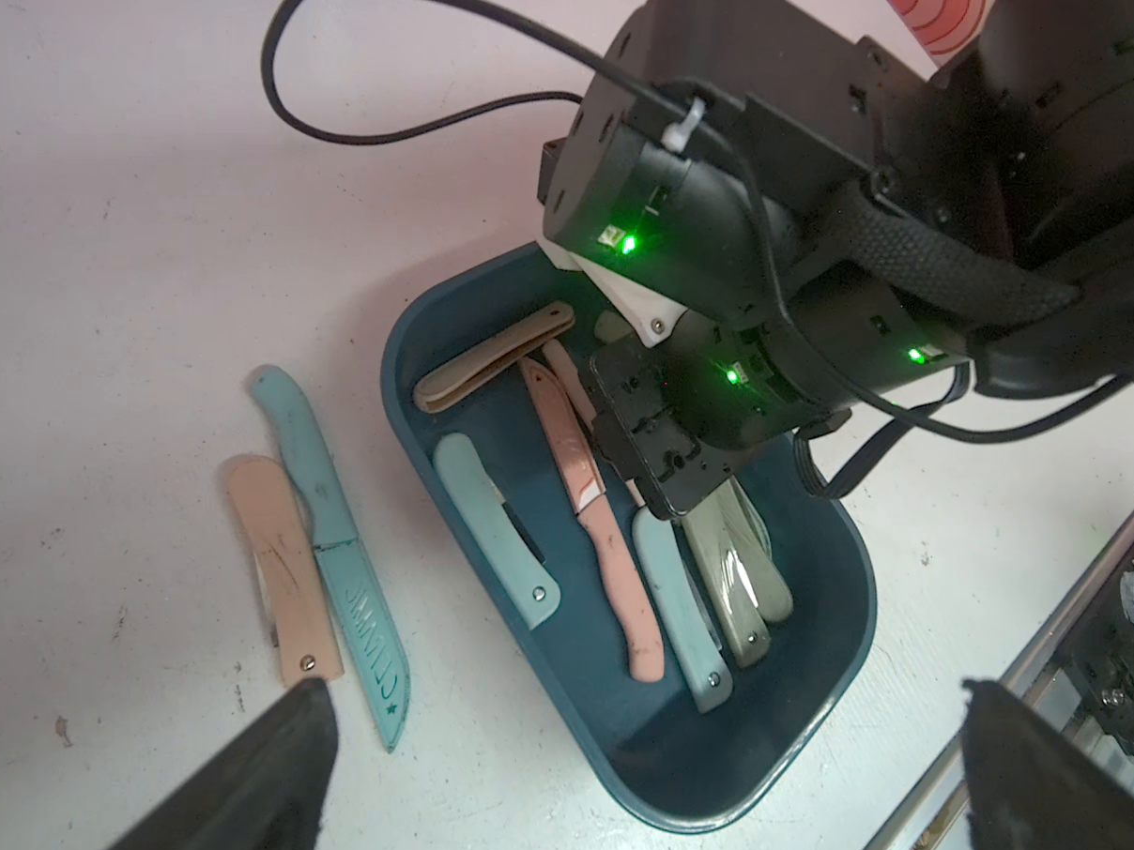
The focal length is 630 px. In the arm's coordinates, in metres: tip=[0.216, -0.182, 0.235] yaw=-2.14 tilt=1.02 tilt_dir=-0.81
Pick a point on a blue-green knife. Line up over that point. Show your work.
Blue-green knife: pixel (322, 508)
Going straight down, the gripper lands at: (455, 723)
Error right in the picture ≈ -0.069 m
Error up in the picture ≈ 0.078 m
Picture right, in the arm's axes = (cos(yaw), sin(yaw)) = (cos(-2.14), sin(-2.14)) = (-0.539, -0.842)
Picture up, in the arm's axes = (-sin(yaw), cos(yaw)) = (0.842, -0.539)
Move = error right · picture right + error up · picture up = -0.069 · (-0.539, -0.842) + 0.078 · (0.842, -0.539) = (0.103, 0.016) m
New position = tip + move = (0.216, -0.182) + (0.103, 0.016) = (0.319, -0.166) m
Length of the move = √(0.103² + 0.016²) = 0.104 m
Lined up before moving (within 0.02 m)? 0.104 ≥ 0.02, so no
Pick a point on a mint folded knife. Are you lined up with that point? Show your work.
Mint folded knife: pixel (498, 530)
Going straight down, the gripper lands at: (455, 723)
Error right in the picture ≈ 0.009 m
Error up in the picture ≈ 0.076 m
Picture right, in the arm's axes = (cos(yaw), sin(yaw)) = (cos(-2.14), sin(-2.14)) = (-0.539, -0.842)
Picture up, in the arm's axes = (-sin(yaw), cos(yaw)) = (0.842, -0.539)
Move = error right · picture right + error up · picture up = 0.009 · (-0.539, -0.842) + 0.076 · (0.842, -0.539) = (0.059, -0.049) m
New position = tip + move = (0.216, -0.182) + (0.059, -0.049) = (0.275, -0.231) m
Length of the move = √(0.059² + (-0.049)²) = 0.077 m
Lined up (within 0.02 m)? 0.077 ≥ 0.02, so no
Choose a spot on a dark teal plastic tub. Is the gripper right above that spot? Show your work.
Dark teal plastic tub: pixel (672, 746)
Going straight down, the gripper lands at: (455, 723)
Error right in the picture ≈ 0.098 m
Error up in the picture ≈ -0.009 m
Picture right, in the arm's axes = (cos(yaw), sin(yaw)) = (cos(-2.14), sin(-2.14)) = (-0.539, -0.842)
Picture up, in the arm's axes = (-sin(yaw), cos(yaw)) = (0.842, -0.539)
Move = error right · picture right + error up · picture up = 0.098 · (-0.539, -0.842) + (-0.009) · (0.842, -0.539) = (-0.060, -0.078) m
New position = tip + move = (0.216, -0.182) + (-0.060, -0.078) = (0.156, -0.260) m
Length of the move = √((-0.060)² + (-0.078)²) = 0.098 m
Lined up (within 0.02 m)? 0.098 ≥ 0.02, so no
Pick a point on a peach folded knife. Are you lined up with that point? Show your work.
Peach folded knife: pixel (498, 355)
Going straight down, the gripper lands at: (455, 723)
Error right in the picture ≈ -0.001 m
Error up in the picture ≈ 0.157 m
Picture right, in the arm's axes = (cos(yaw), sin(yaw)) = (cos(-2.14), sin(-2.14)) = (-0.539, -0.842)
Picture up, in the arm's axes = (-sin(yaw), cos(yaw)) = (0.842, -0.539)
Move = error right · picture right + error up · picture up = -0.001 · (-0.539, -0.842) + 0.157 · (0.842, -0.539) = (0.133, -0.084) m
New position = tip + move = (0.216, -0.182) + (0.133, -0.084) = (0.349, -0.266) m
Length of the move = √(0.133² + (-0.084)²) = 0.157 m
Lined up (within 0.02 m)? 0.157 ≥ 0.02, so no
